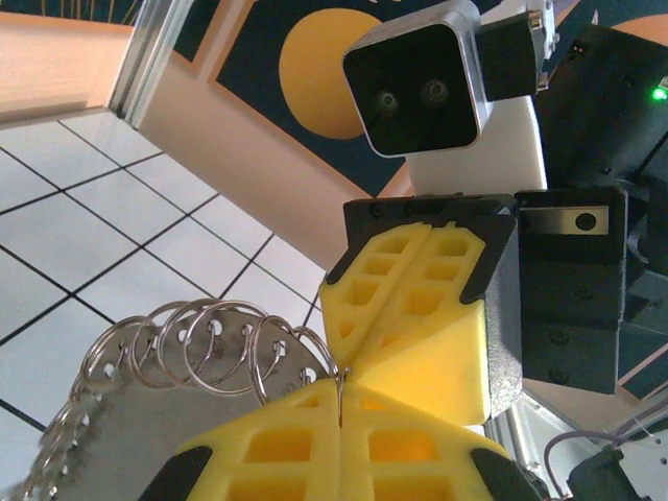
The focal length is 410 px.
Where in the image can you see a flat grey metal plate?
[146,412]

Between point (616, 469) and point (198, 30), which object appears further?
point (198, 30)

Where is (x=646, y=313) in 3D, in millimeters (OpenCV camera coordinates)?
(161, 31, 210)

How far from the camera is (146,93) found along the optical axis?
2.127 ft

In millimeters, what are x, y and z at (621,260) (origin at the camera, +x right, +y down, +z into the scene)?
(94, 2, 133)

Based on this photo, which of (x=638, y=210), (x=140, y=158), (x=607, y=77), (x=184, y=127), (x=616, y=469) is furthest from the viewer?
(x=184, y=127)

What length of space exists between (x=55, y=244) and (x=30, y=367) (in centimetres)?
13.1

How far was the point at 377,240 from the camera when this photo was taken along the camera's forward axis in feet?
0.461

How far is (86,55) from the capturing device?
0.533 m

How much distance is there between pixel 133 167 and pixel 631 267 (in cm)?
53.7

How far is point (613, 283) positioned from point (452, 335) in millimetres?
71

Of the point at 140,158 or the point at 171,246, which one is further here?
the point at 140,158

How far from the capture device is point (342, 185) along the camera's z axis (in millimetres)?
662

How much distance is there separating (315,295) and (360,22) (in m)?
0.380

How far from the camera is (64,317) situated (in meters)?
0.335

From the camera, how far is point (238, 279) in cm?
49.9

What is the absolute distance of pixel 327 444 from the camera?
0.066 metres

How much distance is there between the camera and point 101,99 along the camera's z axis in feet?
2.047

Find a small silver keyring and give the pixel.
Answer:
[340,381]
